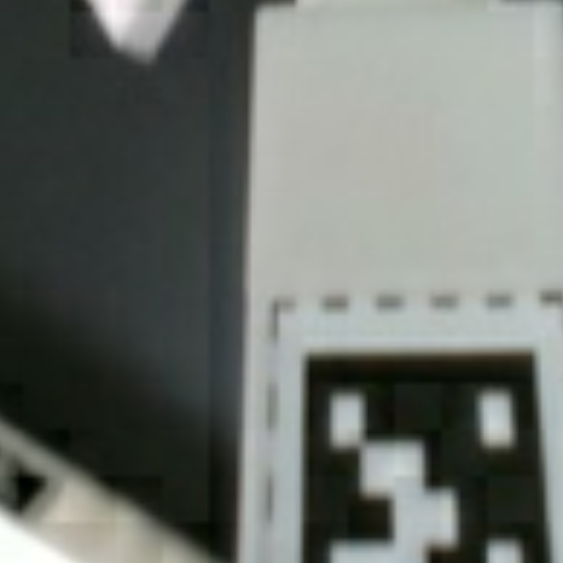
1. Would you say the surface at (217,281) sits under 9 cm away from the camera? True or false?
false
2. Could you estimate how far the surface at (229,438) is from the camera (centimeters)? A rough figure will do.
20
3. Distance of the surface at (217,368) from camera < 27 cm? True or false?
true
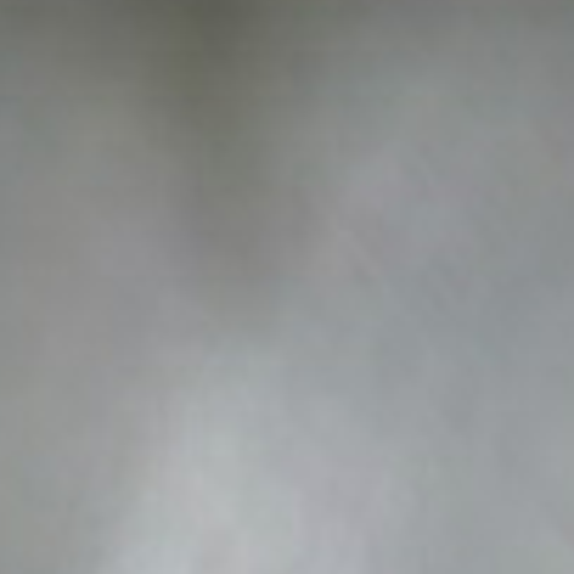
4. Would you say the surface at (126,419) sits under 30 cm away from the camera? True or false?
true
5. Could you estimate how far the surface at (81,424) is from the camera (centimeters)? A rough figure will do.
14
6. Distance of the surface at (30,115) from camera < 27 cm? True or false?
true
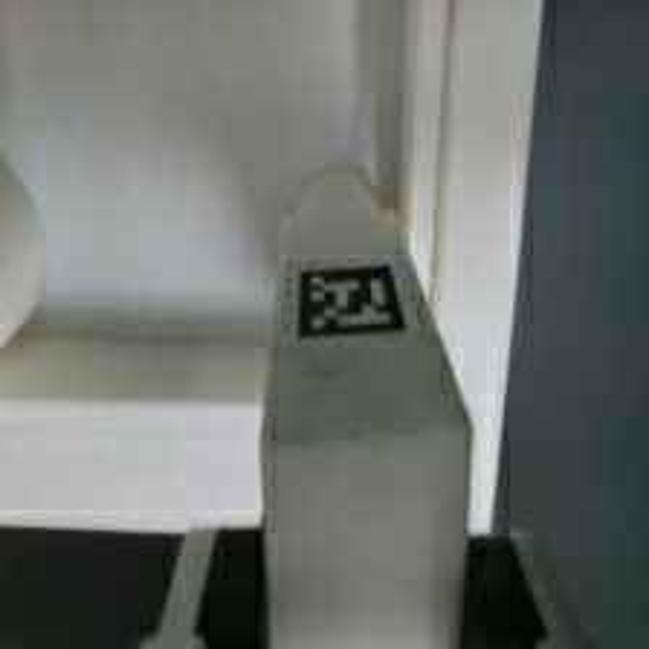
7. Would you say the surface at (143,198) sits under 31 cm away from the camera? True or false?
true
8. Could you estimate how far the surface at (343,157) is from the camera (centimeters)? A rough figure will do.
15
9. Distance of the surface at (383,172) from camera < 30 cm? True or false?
true
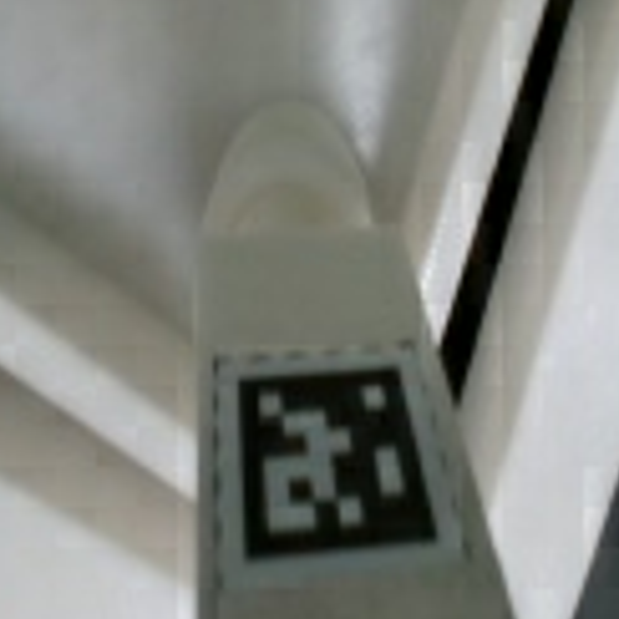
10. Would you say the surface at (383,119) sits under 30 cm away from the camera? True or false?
true
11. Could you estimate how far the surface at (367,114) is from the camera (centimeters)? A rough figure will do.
16
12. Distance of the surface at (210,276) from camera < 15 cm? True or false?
true
